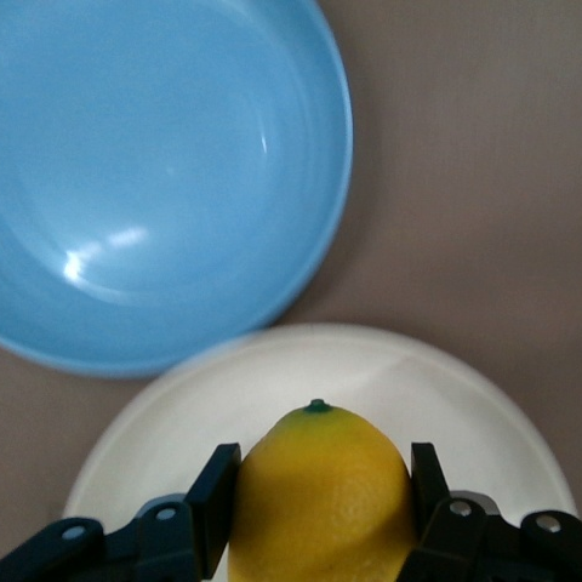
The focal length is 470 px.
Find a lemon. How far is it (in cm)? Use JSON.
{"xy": [320, 491], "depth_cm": 12.4}
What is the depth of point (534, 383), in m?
0.226
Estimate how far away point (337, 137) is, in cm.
20.1
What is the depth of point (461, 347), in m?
0.225
